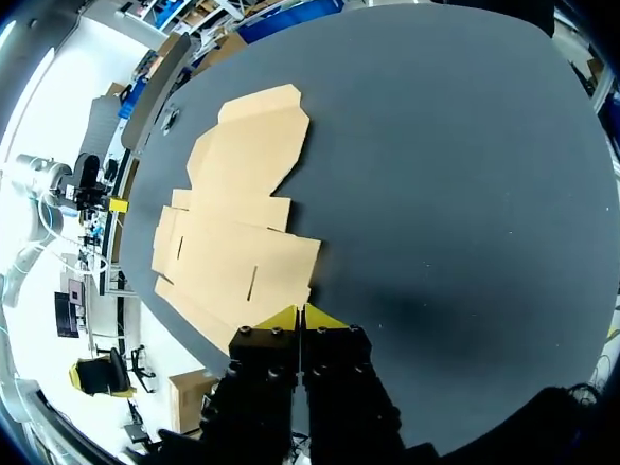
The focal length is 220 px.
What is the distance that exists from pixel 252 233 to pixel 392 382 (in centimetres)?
23.1

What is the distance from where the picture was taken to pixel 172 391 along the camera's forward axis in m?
0.832

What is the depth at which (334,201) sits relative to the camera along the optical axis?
8.93 inches

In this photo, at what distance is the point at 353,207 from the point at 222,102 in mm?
381

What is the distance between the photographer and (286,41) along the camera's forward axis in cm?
33.6

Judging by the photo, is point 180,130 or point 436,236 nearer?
point 436,236

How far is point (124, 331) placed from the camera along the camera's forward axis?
7.789 feet

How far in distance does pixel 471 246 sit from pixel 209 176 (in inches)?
14.76

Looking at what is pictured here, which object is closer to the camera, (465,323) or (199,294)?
(465,323)

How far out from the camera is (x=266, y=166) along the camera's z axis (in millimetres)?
277

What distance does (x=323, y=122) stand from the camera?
0.252 metres

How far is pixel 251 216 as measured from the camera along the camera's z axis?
277 millimetres

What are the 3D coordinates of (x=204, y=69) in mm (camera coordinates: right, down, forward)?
(-956, -1492, 1465)

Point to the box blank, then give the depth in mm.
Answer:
[236,222], 289 mm

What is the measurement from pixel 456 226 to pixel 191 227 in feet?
1.237

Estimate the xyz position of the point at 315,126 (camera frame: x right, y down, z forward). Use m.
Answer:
(0.007, -0.132, 0.257)

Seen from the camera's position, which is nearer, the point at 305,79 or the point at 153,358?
the point at 305,79

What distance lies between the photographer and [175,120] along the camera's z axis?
1.705 feet
